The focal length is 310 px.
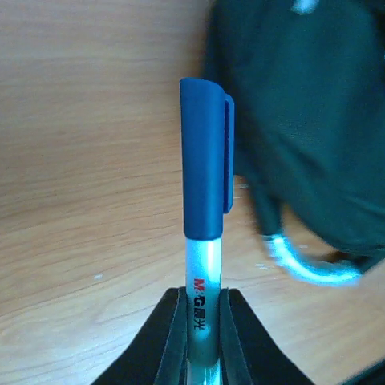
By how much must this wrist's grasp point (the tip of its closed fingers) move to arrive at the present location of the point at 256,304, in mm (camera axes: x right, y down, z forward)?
(50, 59, 165)

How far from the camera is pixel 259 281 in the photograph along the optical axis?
0.264 m

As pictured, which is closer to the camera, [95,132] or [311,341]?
[95,132]

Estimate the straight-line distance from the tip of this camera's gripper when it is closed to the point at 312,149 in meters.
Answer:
0.141

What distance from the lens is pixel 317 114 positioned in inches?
7.83

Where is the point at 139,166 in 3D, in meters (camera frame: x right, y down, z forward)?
(-0.040, -0.019, 0.239)

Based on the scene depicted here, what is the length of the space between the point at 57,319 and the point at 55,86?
159 millimetres

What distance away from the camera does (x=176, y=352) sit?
0.200 ft

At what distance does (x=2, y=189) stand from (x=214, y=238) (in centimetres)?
17.7

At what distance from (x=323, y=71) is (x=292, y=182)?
2.91 inches

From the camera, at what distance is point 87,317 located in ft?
0.693

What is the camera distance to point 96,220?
0.222 metres

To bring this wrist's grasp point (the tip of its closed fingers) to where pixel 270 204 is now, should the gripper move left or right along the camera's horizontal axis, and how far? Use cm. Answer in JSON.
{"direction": "right", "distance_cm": 5.9}

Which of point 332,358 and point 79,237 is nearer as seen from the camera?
point 79,237

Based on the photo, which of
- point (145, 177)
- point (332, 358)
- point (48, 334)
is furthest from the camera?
point (332, 358)

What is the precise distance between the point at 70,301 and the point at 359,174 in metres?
0.233

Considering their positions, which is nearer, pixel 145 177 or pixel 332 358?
pixel 145 177

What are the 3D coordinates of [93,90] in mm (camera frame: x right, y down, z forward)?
(-73, -75, 234)

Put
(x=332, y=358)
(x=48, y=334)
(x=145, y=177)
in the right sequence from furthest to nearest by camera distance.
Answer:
(x=332, y=358) → (x=145, y=177) → (x=48, y=334)

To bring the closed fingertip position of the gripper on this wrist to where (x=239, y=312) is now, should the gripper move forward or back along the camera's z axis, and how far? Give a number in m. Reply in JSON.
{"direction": "back", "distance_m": 0.021}

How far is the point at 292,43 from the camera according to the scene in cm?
18.9

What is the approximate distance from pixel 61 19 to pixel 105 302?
207mm

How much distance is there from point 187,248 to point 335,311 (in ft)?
0.871

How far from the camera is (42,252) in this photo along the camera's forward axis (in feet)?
0.678

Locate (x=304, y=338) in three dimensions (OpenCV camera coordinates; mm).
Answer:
(100, 129, 273)

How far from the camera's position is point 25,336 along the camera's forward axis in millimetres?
197

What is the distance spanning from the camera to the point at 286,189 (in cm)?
20.9
